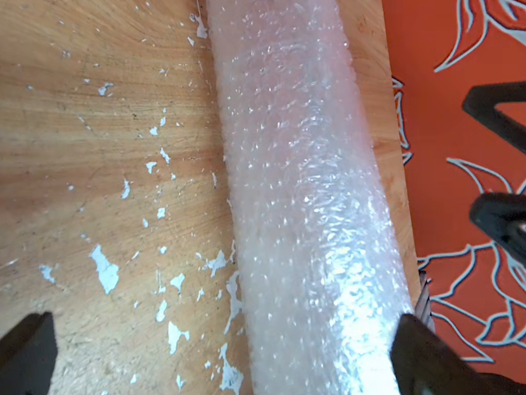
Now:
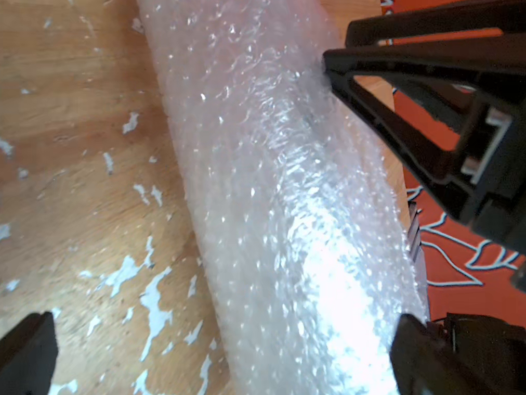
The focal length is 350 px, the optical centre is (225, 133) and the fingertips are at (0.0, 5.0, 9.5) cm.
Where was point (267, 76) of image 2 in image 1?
[306, 136]
